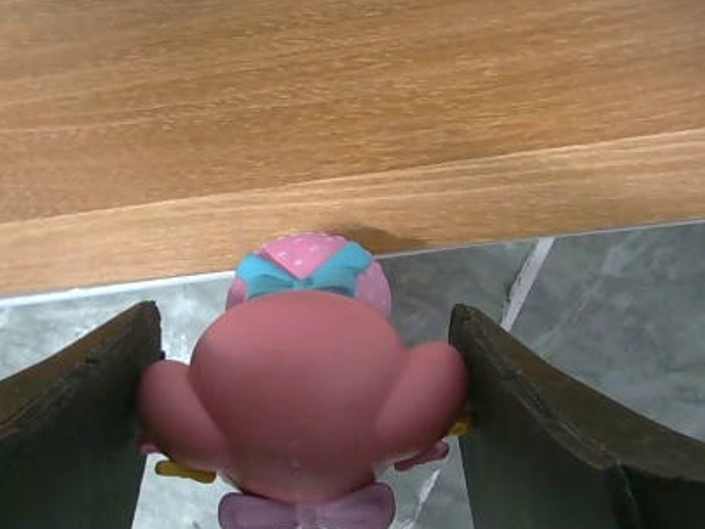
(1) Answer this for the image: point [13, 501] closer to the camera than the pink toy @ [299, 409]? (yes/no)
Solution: yes
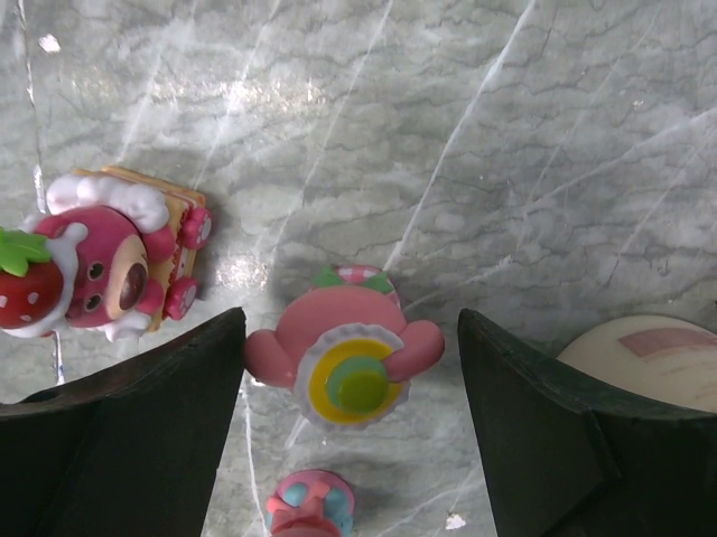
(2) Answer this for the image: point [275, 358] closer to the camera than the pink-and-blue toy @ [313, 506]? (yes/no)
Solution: yes
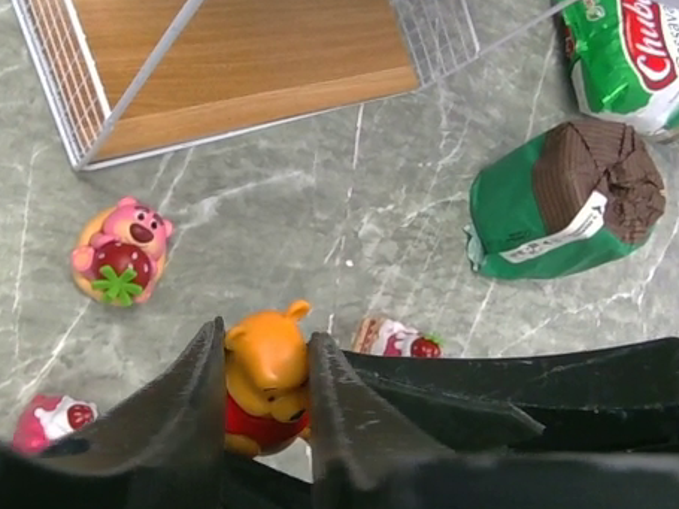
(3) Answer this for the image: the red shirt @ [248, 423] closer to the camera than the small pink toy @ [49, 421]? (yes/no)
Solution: yes
